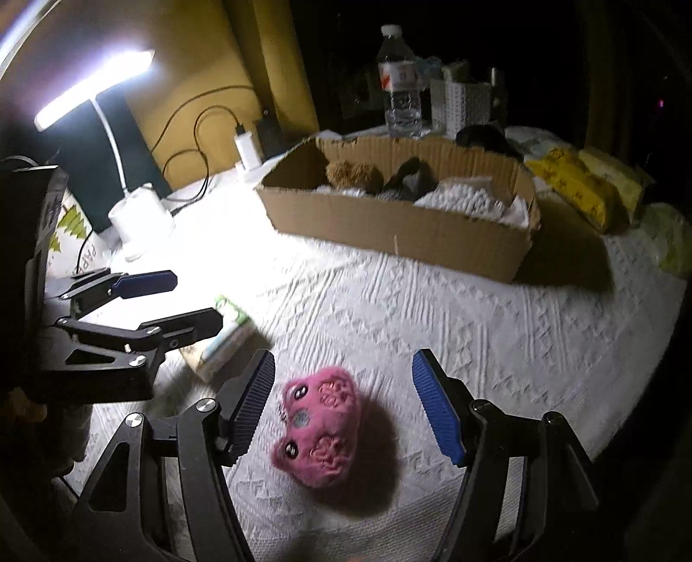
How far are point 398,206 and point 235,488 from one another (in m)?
0.235

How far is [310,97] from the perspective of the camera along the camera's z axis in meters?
0.390

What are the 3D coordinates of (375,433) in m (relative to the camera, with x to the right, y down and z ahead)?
(0.021, 0.096, 0.150)

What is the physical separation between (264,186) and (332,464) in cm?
25.5

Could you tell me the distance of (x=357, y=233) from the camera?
0.240 m

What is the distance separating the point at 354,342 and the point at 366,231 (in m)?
0.097

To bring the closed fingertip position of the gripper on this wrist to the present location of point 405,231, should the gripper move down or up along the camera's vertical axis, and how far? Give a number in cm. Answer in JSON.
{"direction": "up", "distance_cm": 7.8}

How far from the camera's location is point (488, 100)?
36.2 centimetres

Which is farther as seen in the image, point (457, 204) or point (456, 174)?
point (456, 174)

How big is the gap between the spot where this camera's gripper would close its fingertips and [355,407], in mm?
37

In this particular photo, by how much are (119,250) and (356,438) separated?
477 millimetres

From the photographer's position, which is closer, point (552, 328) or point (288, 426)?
point (288, 426)

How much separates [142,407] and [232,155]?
16.68 inches

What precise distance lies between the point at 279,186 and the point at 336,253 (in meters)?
0.104

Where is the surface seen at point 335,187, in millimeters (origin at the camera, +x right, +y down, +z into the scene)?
(-8, -98, 262)

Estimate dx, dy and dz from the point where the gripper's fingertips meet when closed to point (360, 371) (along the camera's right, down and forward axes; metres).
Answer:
(0.011, 0.026, 0.051)

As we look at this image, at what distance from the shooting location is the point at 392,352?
186 millimetres

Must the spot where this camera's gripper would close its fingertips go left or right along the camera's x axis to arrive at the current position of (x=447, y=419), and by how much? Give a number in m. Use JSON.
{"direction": "right", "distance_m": 0.033}

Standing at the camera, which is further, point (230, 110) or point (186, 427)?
point (230, 110)

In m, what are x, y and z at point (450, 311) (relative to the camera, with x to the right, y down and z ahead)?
(0.086, 0.023, 0.200)

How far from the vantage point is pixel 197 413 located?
0.222ft

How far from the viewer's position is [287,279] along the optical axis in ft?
0.806

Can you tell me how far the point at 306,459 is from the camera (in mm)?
118

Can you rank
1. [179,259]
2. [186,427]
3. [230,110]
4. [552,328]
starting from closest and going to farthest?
[186,427] < [552,328] < [179,259] < [230,110]

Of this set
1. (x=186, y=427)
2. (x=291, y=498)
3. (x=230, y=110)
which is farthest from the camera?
(x=230, y=110)

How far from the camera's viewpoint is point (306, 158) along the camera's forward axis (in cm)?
31.2

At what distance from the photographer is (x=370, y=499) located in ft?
0.396
